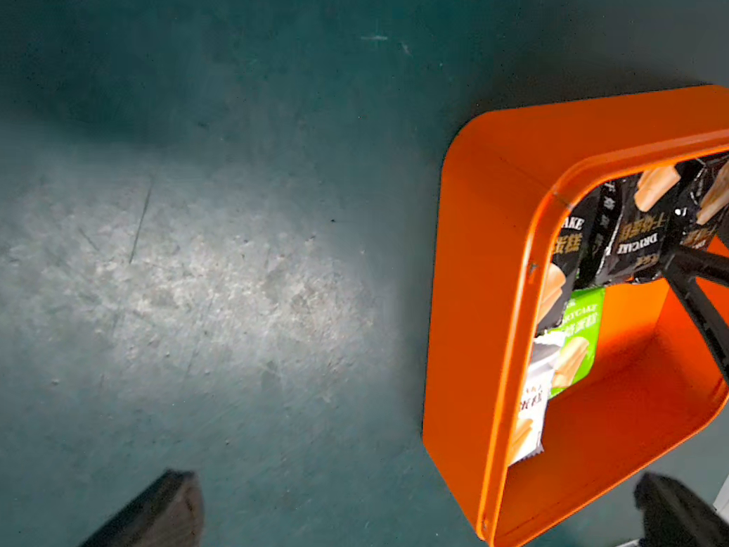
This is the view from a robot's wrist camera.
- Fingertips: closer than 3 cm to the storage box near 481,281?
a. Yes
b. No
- b
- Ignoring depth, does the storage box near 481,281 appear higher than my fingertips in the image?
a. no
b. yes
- b
